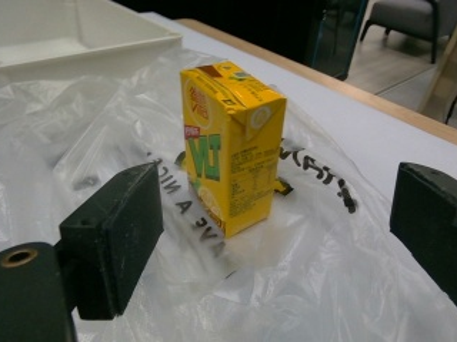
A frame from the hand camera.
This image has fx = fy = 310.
- Measure the carton for me, longest side. Answer in a sentence.
- The physical length of the carton comes to roughly 12.1 centimetres.
- How far do you reckon the bag at (293, 284) is from the carton at (233, 146)? Answer in a sentence.
- A string stretched from the bag to the carton would measure 9.8 centimetres.
- In this picture, how far from the camera is the bag? Answer in a sentence.
- From the viewpoint of this photo, the bag is 20.2 centimetres away.
